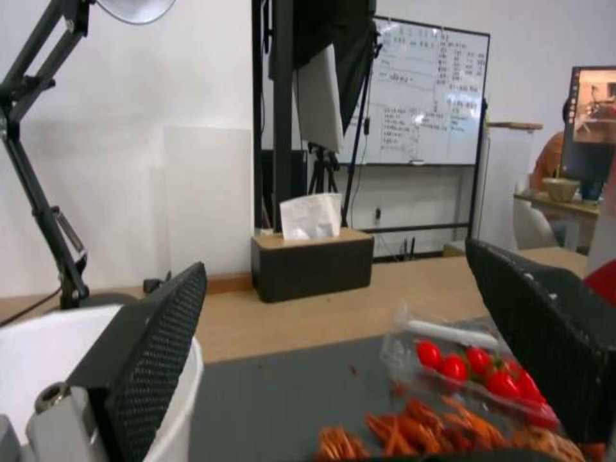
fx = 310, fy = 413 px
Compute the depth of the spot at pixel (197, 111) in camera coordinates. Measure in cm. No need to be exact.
57 cm
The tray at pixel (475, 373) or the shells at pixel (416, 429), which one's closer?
the shells
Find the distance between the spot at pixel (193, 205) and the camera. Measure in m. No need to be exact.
0.55 m
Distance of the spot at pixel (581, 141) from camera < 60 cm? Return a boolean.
false
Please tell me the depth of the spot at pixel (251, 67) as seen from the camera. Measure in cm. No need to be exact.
58 cm
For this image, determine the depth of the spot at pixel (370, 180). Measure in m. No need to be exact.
2.84 m
